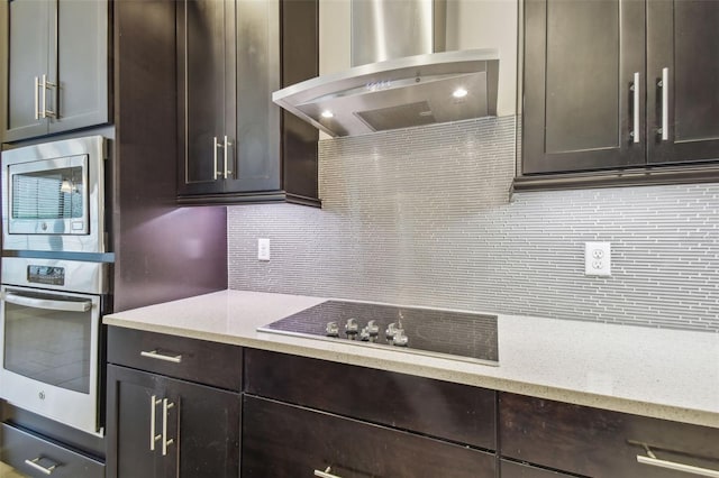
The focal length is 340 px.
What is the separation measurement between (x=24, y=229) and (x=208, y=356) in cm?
113

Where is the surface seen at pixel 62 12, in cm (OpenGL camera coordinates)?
(-126, 96, -144)

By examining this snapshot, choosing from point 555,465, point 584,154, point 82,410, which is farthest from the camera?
point 82,410

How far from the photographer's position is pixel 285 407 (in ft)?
3.30

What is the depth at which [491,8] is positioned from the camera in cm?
135

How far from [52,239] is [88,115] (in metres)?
0.54

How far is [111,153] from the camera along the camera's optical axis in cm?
131

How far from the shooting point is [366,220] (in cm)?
158

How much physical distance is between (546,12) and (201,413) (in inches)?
64.6

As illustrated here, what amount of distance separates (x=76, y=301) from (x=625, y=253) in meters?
2.09

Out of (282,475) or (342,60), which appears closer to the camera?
(282,475)

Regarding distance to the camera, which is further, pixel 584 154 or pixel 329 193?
pixel 329 193

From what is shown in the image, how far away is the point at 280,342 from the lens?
3.28 feet

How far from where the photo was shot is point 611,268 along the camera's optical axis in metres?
1.21

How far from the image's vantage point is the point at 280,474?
39.8 inches

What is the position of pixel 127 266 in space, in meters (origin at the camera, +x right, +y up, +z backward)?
(-0.92, -0.11, -1.35)

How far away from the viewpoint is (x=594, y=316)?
1229 millimetres

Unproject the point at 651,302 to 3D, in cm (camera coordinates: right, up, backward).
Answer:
(100, -22, -116)

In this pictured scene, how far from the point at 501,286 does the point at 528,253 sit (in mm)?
168

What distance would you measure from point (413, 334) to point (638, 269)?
0.83 meters

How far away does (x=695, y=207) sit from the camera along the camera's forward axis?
1.10 metres

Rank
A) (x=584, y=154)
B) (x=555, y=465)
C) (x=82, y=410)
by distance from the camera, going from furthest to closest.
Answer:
(x=82, y=410) > (x=584, y=154) > (x=555, y=465)

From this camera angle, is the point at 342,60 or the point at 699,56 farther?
the point at 342,60
